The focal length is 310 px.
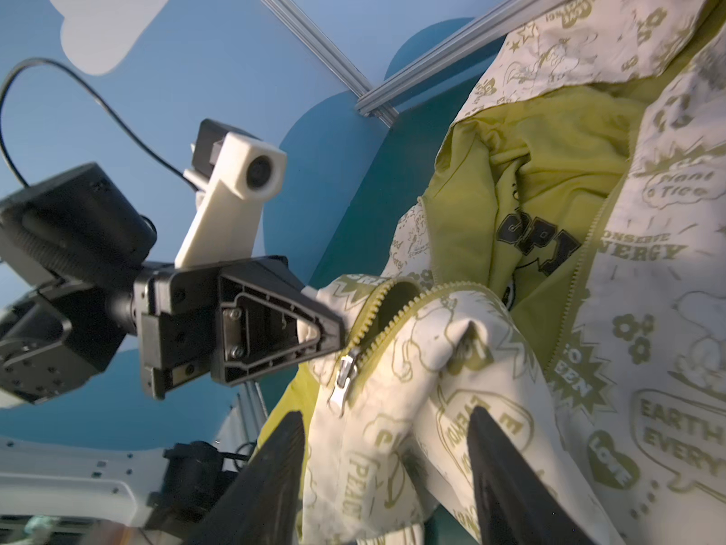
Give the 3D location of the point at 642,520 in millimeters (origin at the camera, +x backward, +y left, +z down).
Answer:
(-161, -146, 121)

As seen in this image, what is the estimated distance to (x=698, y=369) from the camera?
152 mm

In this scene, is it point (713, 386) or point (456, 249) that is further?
point (456, 249)

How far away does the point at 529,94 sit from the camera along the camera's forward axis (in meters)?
0.338

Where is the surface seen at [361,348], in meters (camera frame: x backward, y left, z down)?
(-0.155, 0.000, 0.035)

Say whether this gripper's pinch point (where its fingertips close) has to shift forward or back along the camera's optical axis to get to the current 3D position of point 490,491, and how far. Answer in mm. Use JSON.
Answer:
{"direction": "back", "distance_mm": 33}

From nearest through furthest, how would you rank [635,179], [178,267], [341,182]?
1. [178,267]
2. [635,179]
3. [341,182]

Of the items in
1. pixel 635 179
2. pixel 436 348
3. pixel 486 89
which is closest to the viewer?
pixel 436 348

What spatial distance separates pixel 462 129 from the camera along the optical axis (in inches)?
15.84

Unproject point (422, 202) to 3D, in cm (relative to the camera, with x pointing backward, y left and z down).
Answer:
(-39.2, -7.9, -8.7)

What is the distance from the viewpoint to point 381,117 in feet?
2.632

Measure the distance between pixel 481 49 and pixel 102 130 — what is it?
70.7cm

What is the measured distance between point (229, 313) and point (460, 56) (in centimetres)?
55.7

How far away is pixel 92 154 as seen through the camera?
582 mm

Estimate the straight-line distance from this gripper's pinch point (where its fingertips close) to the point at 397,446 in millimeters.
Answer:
73

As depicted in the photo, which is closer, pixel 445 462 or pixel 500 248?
pixel 445 462

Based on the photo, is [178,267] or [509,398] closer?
[509,398]

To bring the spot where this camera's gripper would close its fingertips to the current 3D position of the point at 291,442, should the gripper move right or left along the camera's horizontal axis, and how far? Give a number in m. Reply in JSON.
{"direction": "left", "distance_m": 0.025}

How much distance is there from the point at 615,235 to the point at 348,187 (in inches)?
25.97

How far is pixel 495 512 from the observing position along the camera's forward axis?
0.060 m

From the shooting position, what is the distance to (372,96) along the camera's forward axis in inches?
28.60

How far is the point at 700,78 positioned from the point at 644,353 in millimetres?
193

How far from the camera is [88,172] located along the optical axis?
18.6 centimetres

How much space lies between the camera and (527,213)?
312mm

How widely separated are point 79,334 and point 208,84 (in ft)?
1.983

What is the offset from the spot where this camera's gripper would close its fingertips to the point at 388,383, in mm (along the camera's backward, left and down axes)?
(-44, -8, 3)

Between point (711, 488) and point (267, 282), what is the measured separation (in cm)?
23.4
